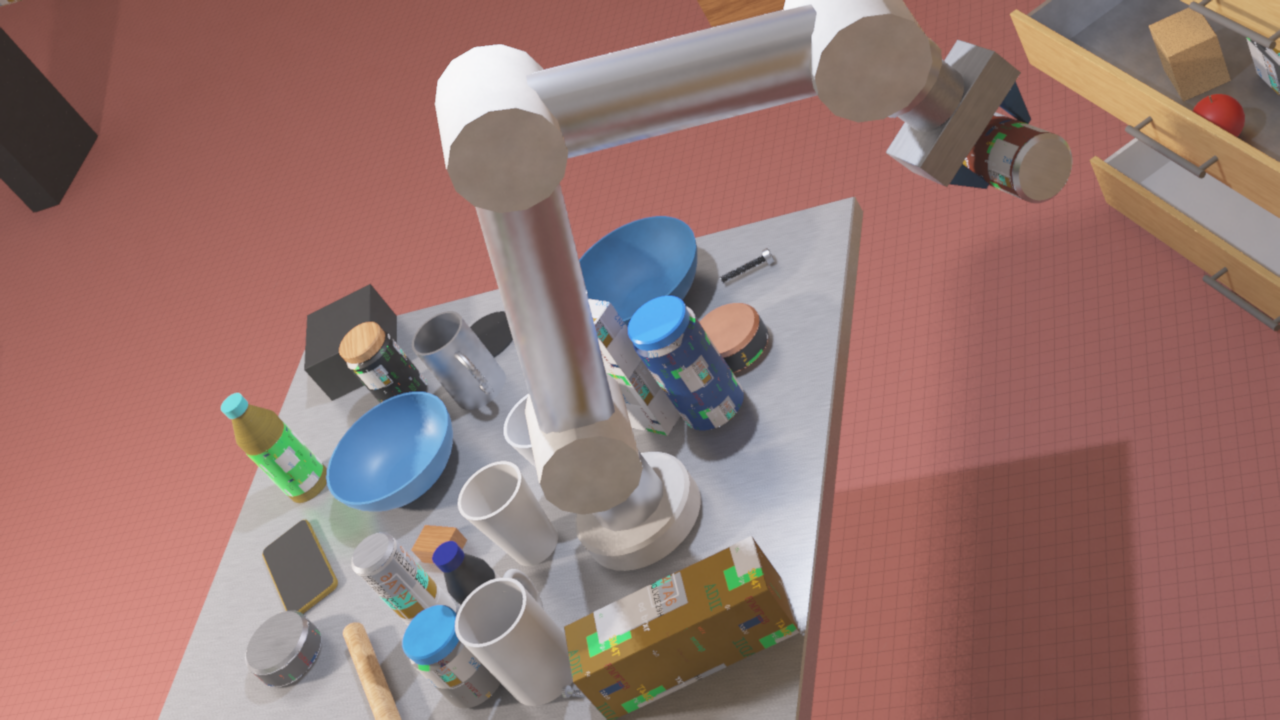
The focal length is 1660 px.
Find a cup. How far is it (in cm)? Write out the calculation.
Location: (508, 513)
Edge pixels: (474, 475), (551, 552)
Size in the image = √((551 - 474)² + (552 - 475)²) = 109 px
Real size ≈ 12.0 cm
Distance = focal length × real size / size in the image = 1660 × 12.0 / 109 = 182.8 cm
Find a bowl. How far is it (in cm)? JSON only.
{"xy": [641, 264], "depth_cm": 207.0}
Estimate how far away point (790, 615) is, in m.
1.582
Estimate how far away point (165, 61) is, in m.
4.981
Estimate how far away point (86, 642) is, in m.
3.211
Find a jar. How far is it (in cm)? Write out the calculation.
Location: (447, 658)
Edge pixels: (419, 614), (476, 705)
Size in the image = √((476 - 419)² + (705 - 614)²) = 107 px
Real size ≈ 11.2 cm
Distance = focal length × real size / size in the image = 1660 × 11.2 / 107 = 173.8 cm
